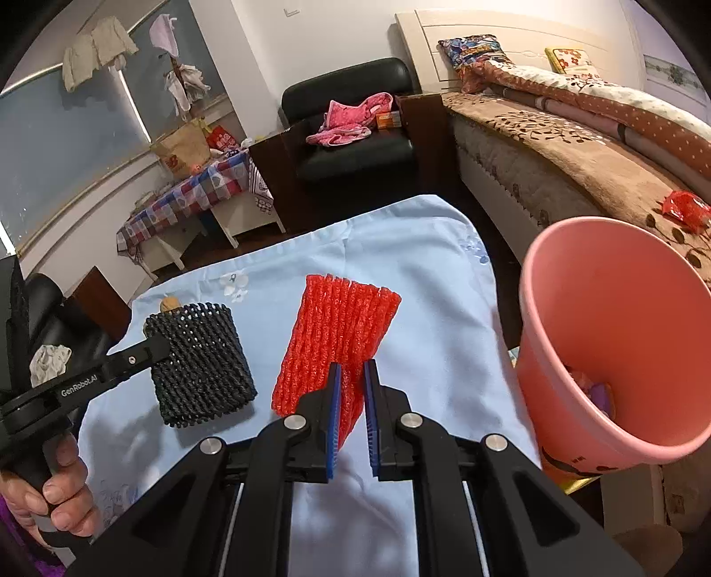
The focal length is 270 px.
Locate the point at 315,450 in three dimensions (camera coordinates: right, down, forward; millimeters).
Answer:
(-11, 43, 70)

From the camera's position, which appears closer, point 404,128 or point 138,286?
point 404,128

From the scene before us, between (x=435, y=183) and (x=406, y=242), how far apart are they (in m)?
1.048

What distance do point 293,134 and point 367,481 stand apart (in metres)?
1.403

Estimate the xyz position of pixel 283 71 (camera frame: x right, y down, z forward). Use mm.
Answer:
(-458, -1496, 1270)

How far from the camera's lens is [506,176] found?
24.60 inches

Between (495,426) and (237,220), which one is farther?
(237,220)

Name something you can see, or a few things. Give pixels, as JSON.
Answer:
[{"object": "red foam net", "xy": [338, 337]}]

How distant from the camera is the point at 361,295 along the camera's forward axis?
0.429 ft

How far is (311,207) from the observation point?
50.34 inches

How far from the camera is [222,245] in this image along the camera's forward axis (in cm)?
167.6

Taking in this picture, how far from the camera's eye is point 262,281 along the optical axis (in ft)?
0.983

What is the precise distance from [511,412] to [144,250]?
2181 millimetres

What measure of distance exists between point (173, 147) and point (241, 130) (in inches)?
21.44

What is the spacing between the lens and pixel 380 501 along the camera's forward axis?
4.93 inches

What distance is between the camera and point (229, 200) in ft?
4.321

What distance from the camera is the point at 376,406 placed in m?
0.087

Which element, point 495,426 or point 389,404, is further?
point 495,426
